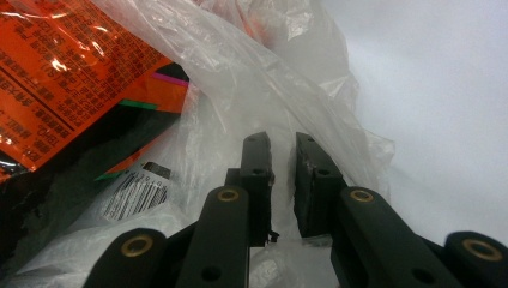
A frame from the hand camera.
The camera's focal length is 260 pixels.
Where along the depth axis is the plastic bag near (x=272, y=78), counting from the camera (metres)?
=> That's 0.12 metres.
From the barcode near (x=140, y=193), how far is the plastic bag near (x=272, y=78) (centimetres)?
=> Estimated: 8 centimetres.
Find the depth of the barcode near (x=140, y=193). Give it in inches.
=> Around 4 inches.
